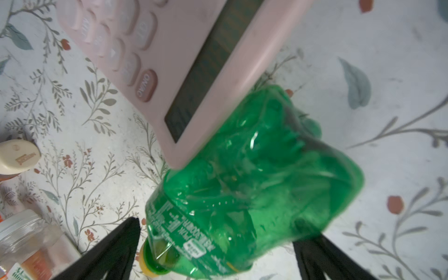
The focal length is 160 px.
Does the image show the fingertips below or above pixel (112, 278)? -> above
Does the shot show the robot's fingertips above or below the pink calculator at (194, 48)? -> below
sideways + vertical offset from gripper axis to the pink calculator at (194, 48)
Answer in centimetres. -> left: 0.8, up: 8.9
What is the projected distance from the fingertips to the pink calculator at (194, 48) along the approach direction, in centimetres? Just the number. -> 1.7
